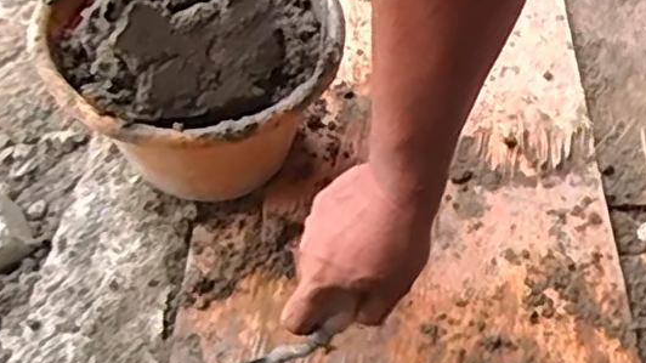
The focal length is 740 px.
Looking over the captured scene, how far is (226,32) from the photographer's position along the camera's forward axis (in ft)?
1.91

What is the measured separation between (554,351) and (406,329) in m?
0.13

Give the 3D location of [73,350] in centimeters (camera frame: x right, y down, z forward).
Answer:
(-20.5, 14.1, 63.8)

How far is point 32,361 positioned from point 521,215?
0.45 meters

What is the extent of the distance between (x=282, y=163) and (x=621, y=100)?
0.36 meters

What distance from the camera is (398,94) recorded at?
423mm

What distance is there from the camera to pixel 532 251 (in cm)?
65.6

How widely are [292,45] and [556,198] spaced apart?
28.9cm

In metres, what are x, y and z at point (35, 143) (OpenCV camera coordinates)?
(-0.315, -0.041, 0.865)

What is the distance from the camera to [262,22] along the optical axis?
591 millimetres

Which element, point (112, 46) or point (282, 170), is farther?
point (282, 170)

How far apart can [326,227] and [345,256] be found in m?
0.03

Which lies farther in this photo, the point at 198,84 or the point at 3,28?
the point at 3,28

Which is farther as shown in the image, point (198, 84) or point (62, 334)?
point (62, 334)

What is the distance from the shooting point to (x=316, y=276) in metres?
0.49

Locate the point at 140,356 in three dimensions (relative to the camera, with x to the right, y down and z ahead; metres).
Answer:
(-0.150, 0.147, 0.634)

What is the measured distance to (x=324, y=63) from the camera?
60.1 cm

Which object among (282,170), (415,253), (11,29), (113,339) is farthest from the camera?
(11,29)

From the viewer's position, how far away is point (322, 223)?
1.651 ft

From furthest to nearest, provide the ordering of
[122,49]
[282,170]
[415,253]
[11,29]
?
[11,29]
[282,170]
[122,49]
[415,253]

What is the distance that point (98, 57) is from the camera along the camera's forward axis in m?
0.59

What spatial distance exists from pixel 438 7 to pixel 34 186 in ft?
1.86

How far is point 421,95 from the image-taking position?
419mm
